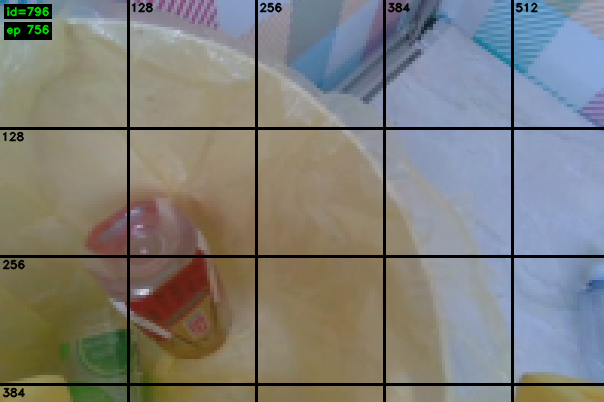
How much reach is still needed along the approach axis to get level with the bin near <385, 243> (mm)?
83 mm.
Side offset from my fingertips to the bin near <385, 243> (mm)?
37 mm right.
